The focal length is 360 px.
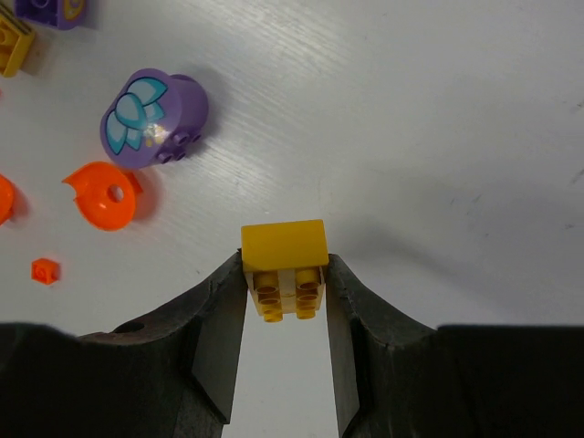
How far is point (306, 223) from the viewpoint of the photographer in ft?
0.448

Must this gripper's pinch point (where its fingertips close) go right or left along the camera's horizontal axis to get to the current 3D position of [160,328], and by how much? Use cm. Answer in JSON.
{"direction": "left", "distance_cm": 2.4}

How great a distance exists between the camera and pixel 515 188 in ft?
0.652

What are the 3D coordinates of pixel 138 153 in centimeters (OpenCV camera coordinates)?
(-9.4, -3.7, 20.9)

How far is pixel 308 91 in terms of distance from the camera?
209 mm

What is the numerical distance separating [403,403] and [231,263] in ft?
0.300

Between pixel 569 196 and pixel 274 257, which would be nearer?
pixel 274 257

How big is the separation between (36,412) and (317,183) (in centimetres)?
19.5

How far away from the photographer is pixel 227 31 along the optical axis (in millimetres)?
210

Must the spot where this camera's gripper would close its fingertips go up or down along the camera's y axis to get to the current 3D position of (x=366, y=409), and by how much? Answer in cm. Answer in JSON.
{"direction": "down", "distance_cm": 1.7}

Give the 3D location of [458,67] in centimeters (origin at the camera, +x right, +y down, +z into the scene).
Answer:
(8.5, -7.9, 18.9)

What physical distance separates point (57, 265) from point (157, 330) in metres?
0.271

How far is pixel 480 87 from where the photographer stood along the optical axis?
0.621 ft

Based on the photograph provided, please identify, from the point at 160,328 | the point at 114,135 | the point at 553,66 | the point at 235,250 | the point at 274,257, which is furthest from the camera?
the point at 235,250

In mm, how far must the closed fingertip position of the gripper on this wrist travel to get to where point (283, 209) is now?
86

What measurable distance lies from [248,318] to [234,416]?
0.093m

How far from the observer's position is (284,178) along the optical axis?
22.6 cm

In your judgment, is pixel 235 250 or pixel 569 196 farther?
pixel 235 250

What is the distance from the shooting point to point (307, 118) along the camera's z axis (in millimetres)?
213

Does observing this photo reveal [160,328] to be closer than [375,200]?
Yes

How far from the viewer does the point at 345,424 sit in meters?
0.086

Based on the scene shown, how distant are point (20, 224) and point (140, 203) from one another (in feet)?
0.374

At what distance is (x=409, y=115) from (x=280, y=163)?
81 mm

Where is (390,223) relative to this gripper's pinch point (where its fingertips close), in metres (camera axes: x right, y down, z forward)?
(0.061, -0.015, 0.070)

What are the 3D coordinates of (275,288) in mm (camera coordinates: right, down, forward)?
(-9, 27, 138)

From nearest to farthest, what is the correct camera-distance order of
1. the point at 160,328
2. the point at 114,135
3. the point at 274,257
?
the point at 160,328 < the point at 274,257 < the point at 114,135

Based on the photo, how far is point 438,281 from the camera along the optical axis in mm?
222
